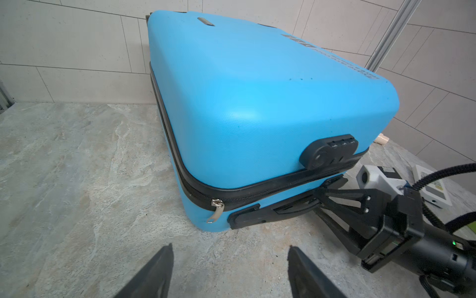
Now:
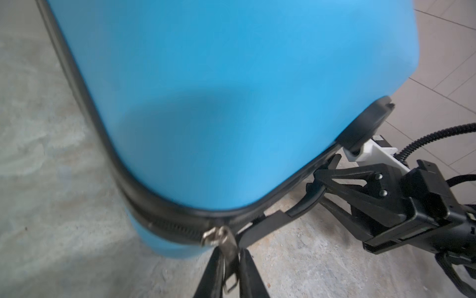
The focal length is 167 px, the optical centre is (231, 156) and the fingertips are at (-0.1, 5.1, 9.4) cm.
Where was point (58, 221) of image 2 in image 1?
[160, 213]
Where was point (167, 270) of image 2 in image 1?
[217, 252]
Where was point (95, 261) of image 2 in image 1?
[178, 238]
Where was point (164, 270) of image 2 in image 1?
[215, 251]
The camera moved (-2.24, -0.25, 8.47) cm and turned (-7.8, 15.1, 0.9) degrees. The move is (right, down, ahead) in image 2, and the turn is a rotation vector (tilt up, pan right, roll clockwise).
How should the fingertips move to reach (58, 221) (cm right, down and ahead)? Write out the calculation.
Same point in image 1: (160, 213)
Lens distortion: small
With the camera's turn undone = (160, 213) rotated by (7.8, -15.1, -0.9) degrees = (105, 197)
Disparity in x = 105 - 58 = 47 px
Pixels from centre = 105 - 231 = -126 px
Depth = (focal length * move right - pixels from centre * move ahead) / disparity = (167 * (-2.24) - (-126) * 8.47) / 47 = (-374.08 - (-1067.22)) / 47 = 693.14 / 47 = 14.7 cm
Right of the camera ≈ -15.3 cm
Down from the camera ≈ 5.3 cm
Offset = (right, down, depth) - fingertips = (-15.3, 5.3, 14.7) - (-0.1, 5.1, 9.4) = (-15.2, 0.2, 5.3) cm
If I closed now, would that point be between the fingertips? no
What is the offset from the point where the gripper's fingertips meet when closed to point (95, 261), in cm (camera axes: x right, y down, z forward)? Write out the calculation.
Same point in image 1: (178, 238)
Lens distortion: small, but non-square pixels can throw off triangulation
Estimated depth ≈ 13.7 cm
Right of the camera ≈ -11.1 cm
Down from the camera ≈ 8.0 cm
Offset = (right, down, depth) - fingertips = (-11.1, 8.0, 13.7) - (-0.1, 5.1, 9.4) = (-11.0, 2.9, 4.3) cm
If I closed now, would that point be between the fingertips? no
